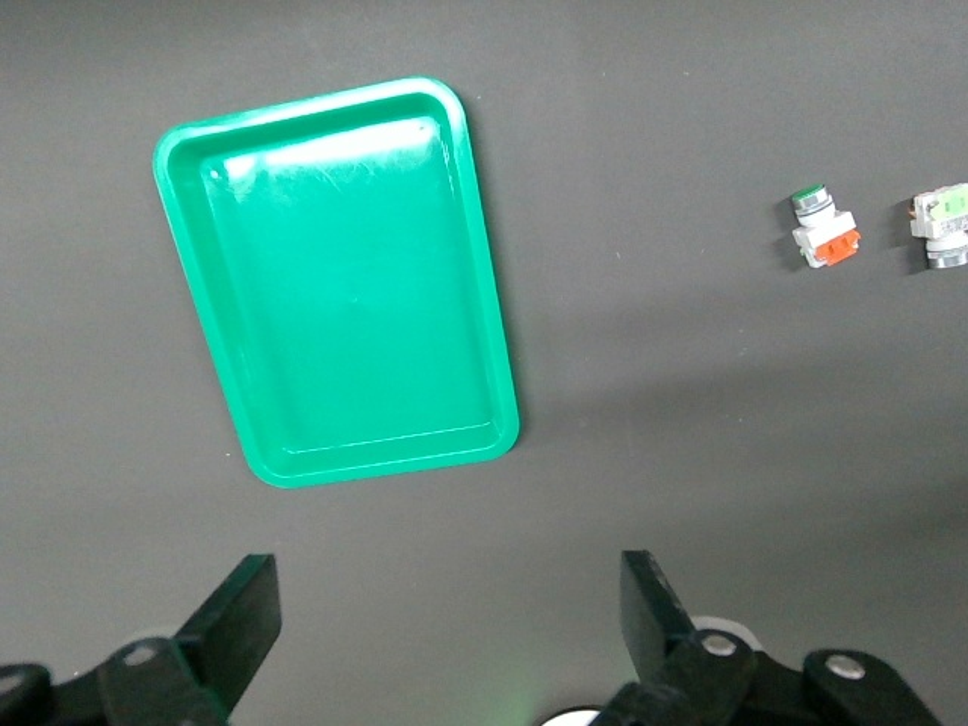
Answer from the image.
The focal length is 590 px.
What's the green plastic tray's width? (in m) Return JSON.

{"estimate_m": 0.26}

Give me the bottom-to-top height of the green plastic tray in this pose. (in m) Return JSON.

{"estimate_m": 0.03}

